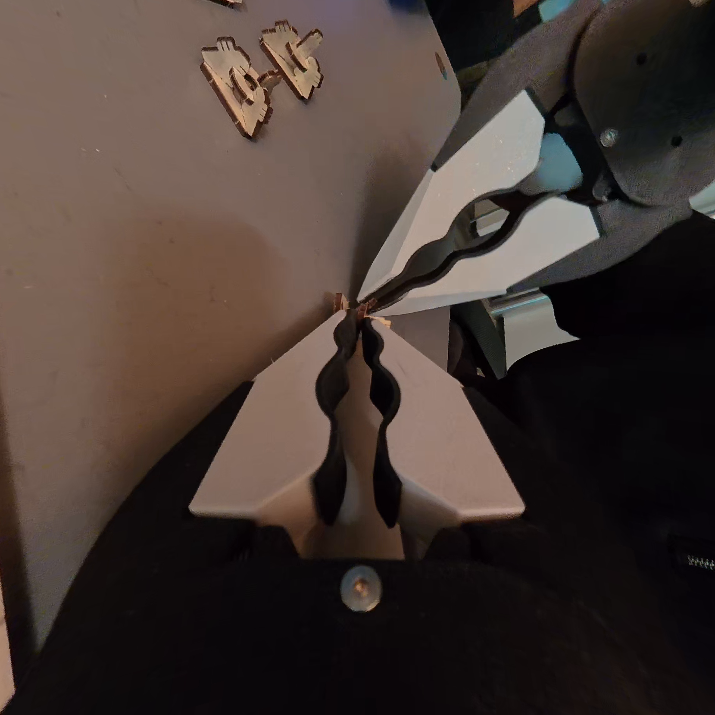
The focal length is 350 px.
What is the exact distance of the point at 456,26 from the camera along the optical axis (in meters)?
1.666

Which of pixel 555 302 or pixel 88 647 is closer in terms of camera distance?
pixel 88 647

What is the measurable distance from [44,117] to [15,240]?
0.119 ft

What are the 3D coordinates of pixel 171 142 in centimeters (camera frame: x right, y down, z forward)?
(-6.3, -7.3, 11.9)

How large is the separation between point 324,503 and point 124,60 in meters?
0.147

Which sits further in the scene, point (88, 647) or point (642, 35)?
point (642, 35)

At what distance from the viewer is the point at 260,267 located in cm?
13.8

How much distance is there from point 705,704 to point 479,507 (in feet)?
0.845

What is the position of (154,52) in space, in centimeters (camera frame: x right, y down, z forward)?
(-7.0, -10.5, 12.0)

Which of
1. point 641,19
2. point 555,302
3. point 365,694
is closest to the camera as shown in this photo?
point 365,694

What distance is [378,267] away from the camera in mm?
158

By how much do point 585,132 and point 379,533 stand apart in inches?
7.19

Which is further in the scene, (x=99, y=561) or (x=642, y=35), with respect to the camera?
(x=642, y=35)

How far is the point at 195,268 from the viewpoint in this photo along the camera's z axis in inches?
4.56

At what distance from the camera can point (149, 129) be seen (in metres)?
0.113

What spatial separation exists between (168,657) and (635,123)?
0.187m

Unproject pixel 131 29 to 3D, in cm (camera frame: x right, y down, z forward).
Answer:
(-7.4, -10.8, 11.5)

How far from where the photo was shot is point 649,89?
0.115 metres

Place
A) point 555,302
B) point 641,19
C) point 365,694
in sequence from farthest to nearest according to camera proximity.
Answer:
point 555,302 → point 641,19 → point 365,694

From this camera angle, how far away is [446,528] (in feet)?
0.200

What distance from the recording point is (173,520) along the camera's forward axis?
0.064 metres

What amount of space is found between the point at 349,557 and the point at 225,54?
7.90 inches

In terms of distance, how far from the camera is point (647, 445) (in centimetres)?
25.0
